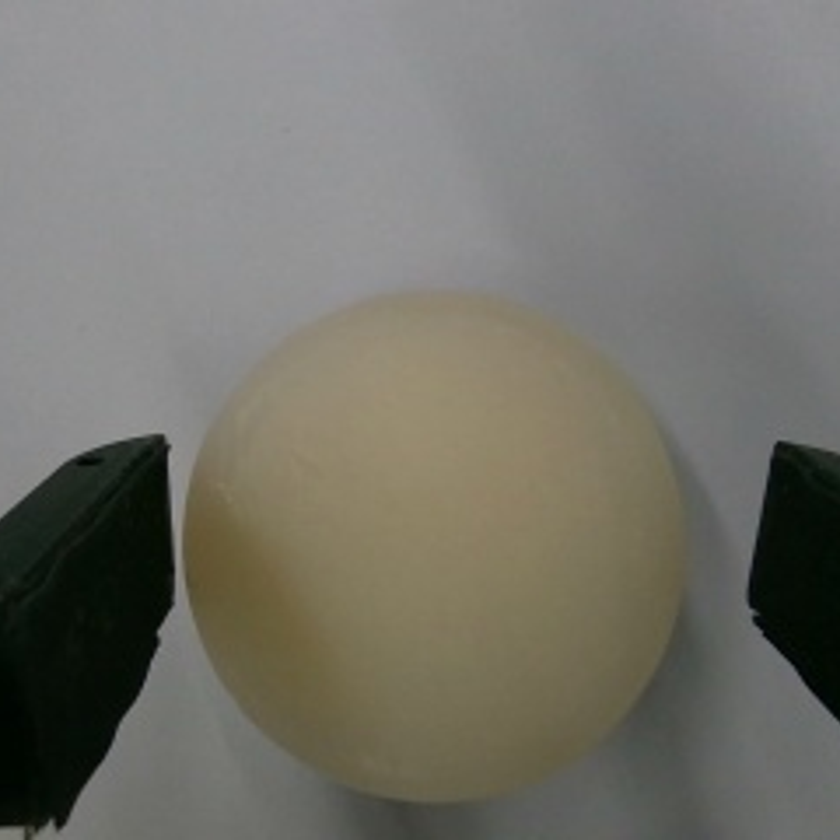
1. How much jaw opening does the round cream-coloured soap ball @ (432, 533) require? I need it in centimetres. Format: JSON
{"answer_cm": 6.4}
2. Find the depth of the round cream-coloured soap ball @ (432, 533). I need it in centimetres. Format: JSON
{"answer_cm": 9.6}
